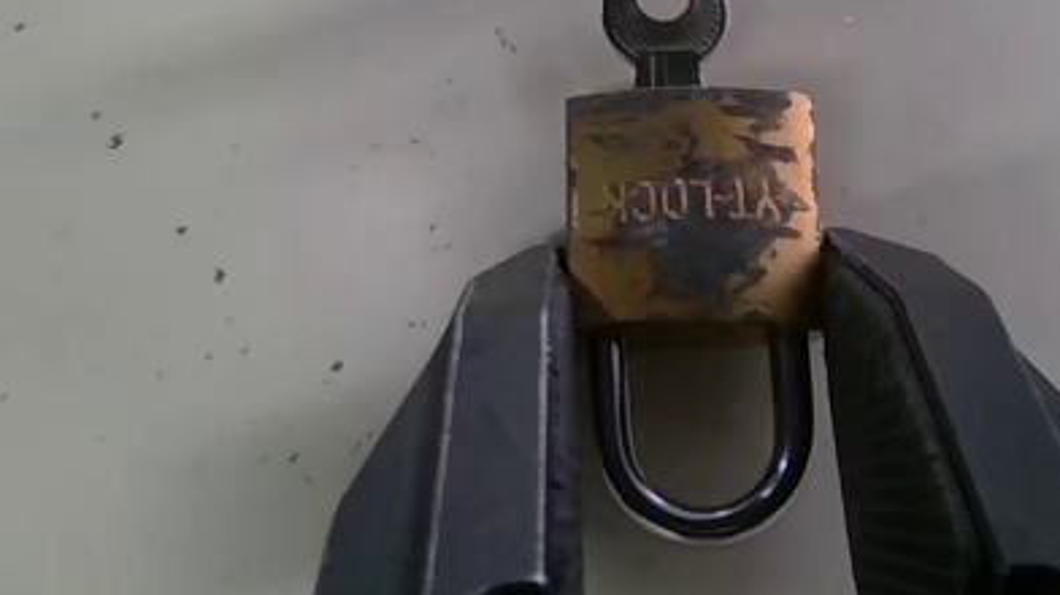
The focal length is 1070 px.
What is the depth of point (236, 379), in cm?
10.6
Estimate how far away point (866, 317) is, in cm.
8.2
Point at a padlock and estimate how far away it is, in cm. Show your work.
Position in the image: (690, 177)
Edge pixels: (569, 248), (820, 248)
Size in the image = 820 - 569 = 251 px
True size ≈ 2.2 cm
Depth = focal length · true size / size in the image = 1070 · 2.2 / 251 = 9.4 cm
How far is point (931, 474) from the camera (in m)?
0.07
